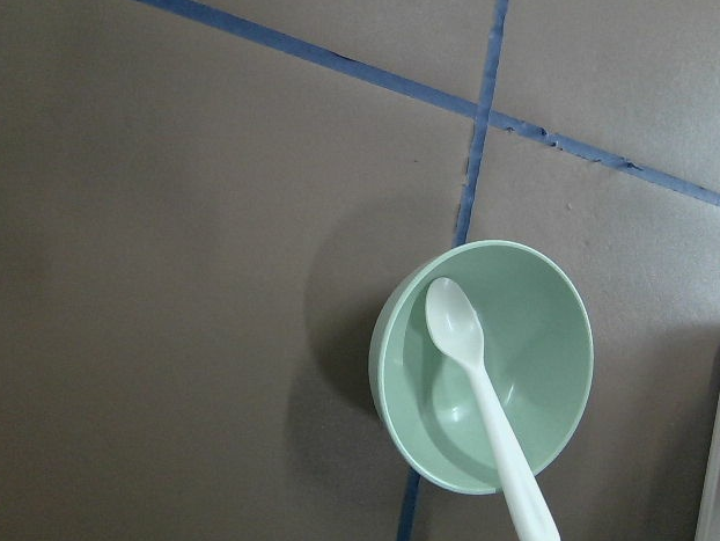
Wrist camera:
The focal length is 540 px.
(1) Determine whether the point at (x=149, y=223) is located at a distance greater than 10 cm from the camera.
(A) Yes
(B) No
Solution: A
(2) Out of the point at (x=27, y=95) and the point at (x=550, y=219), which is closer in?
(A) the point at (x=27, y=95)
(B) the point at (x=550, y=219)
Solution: A
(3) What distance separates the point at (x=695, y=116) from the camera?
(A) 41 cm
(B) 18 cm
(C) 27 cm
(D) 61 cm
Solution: A
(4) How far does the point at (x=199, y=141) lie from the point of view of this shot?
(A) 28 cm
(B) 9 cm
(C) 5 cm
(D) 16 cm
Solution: A
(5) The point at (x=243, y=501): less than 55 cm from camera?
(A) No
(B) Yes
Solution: B
